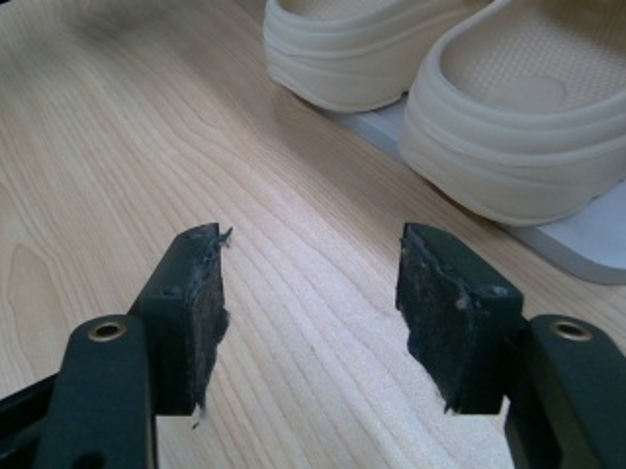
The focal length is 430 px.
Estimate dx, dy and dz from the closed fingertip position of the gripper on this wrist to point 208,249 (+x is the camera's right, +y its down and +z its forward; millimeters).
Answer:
(-21, -3, -25)

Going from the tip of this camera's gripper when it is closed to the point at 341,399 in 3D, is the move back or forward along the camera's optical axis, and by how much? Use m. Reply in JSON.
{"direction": "forward", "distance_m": 0.050}

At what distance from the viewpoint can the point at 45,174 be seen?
24.6 centimetres

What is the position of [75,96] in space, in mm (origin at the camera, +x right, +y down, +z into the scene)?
(-170, -99, 290)

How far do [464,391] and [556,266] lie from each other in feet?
0.440

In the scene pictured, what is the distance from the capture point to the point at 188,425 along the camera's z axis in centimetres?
16.0

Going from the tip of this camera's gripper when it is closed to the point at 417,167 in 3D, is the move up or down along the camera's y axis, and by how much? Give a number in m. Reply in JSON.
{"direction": "up", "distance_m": 0.036}

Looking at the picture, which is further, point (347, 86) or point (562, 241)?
point (347, 86)

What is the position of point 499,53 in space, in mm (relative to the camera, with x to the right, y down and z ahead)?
(85, -83, 201)

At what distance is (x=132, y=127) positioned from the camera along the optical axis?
0.868ft

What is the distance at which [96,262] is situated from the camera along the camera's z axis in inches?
8.12

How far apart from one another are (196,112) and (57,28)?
198 mm

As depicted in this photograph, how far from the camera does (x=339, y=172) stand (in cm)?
22.9

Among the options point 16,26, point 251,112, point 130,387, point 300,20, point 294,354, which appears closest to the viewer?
point 130,387

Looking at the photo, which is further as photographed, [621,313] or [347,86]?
[347,86]

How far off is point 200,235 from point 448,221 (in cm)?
14.4

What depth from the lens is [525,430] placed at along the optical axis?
7.0cm

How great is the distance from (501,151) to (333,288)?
0.085 m

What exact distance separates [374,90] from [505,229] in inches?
3.69

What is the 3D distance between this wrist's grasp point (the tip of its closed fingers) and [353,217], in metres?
0.101

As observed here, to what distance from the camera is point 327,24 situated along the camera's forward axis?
7.77 inches

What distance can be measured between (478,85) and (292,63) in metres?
0.089

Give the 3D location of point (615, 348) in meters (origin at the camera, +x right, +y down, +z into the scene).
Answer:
(0.045, 0.017, 0.067)

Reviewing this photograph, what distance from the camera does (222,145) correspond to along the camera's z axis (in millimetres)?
248

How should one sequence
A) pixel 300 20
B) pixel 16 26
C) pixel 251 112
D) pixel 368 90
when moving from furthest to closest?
1. pixel 16 26
2. pixel 251 112
3. pixel 368 90
4. pixel 300 20

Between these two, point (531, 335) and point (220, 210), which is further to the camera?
point (220, 210)

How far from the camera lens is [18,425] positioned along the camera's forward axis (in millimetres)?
60
